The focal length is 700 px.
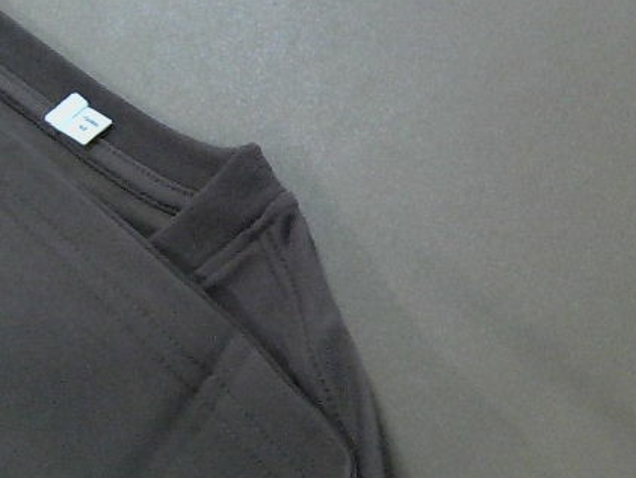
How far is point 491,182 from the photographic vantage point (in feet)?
0.661

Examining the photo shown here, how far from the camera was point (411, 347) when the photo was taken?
19.1 cm

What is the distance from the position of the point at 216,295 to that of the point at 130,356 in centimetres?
3.0

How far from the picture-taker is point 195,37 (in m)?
0.231

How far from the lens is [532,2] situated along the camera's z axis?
0.711 ft

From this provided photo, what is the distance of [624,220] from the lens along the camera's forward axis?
19.3 centimetres

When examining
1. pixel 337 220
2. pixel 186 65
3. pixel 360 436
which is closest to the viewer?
pixel 360 436

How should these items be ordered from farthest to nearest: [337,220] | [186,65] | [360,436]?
[186,65]
[337,220]
[360,436]

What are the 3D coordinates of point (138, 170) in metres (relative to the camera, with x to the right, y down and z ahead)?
(-0.056, -0.022, 0.218)

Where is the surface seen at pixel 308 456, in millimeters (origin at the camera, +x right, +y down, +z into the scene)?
(-2, 57, 182)

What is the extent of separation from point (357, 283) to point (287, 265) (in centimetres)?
2.1

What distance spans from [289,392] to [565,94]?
0.383ft

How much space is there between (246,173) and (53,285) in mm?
68

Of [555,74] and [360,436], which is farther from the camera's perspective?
[555,74]

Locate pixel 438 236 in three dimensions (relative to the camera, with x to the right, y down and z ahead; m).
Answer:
(0.034, -0.001, 0.199)

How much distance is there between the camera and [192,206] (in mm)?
211

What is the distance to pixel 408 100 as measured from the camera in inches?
8.39

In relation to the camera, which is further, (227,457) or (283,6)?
(283,6)

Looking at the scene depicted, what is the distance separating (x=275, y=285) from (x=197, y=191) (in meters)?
0.039

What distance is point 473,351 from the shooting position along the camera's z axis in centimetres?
18.8

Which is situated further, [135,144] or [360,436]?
[135,144]

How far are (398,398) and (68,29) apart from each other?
16.6cm

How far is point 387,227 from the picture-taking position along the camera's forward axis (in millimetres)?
202
